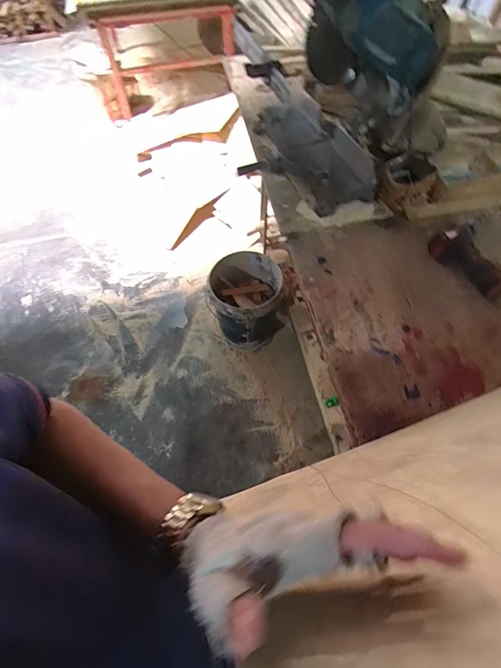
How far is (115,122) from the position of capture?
7.583 feet

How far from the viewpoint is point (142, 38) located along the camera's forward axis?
227.8 centimetres

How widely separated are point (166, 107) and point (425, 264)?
6.779ft

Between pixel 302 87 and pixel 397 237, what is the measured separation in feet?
1.778

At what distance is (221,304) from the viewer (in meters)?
1.427

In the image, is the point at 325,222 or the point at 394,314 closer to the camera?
the point at 394,314

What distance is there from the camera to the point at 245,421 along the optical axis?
1.512 m

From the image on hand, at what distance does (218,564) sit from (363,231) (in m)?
0.878

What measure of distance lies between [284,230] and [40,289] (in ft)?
4.596

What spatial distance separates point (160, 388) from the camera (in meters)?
1.563

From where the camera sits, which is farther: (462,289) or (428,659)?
(462,289)

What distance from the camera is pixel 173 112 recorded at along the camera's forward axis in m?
2.246

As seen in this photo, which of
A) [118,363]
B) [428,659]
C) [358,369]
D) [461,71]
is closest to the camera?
[428,659]

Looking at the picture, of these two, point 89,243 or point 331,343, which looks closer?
point 331,343

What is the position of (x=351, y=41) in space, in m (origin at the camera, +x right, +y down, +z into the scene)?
(0.227, -0.658, 0.852)

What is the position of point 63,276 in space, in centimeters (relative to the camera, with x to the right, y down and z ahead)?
(-92.0, -28.3, 186.5)

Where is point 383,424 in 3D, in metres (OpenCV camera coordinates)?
(0.248, 0.169, 0.707)

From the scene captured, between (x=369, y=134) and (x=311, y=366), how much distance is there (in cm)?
75.2

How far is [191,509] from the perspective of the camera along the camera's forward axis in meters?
0.315

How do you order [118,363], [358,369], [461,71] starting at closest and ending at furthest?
[358,369] → [461,71] → [118,363]

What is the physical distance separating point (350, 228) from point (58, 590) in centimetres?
93.1

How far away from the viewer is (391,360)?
0.785 metres

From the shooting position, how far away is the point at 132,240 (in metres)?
1.955
